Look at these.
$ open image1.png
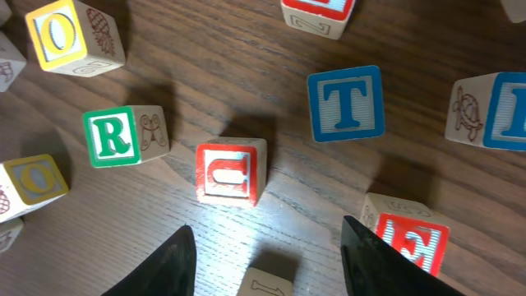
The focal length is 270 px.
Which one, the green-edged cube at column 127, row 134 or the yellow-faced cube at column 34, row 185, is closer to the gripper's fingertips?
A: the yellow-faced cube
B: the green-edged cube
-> B
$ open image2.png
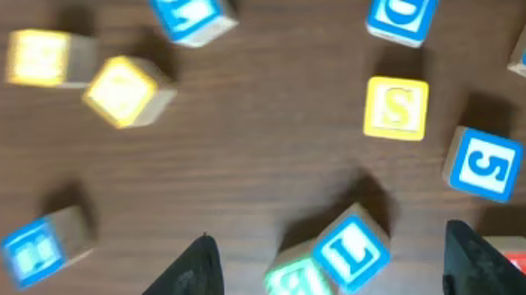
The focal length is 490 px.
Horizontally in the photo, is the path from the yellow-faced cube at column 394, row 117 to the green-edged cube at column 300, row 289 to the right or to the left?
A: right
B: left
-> B
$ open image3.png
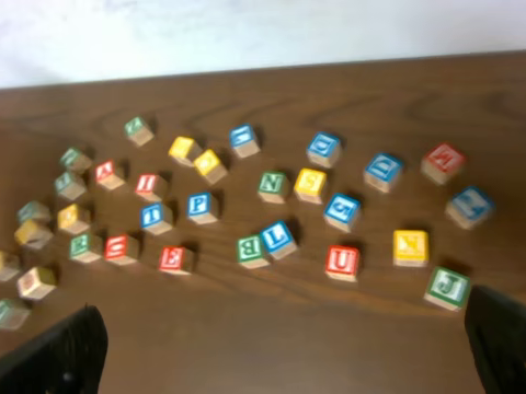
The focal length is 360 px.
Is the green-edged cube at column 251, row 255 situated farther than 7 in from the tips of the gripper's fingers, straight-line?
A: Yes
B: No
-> A
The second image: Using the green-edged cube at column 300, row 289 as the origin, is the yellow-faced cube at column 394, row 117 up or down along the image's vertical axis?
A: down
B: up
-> B
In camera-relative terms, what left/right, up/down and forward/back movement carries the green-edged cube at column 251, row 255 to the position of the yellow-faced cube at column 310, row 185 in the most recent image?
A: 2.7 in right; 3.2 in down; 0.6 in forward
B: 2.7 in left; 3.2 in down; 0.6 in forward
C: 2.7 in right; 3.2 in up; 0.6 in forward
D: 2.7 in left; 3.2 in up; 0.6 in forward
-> C
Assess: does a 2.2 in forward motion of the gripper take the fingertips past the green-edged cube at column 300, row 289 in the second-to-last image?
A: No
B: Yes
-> A
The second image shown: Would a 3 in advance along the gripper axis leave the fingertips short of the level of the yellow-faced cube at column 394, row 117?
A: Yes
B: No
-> A
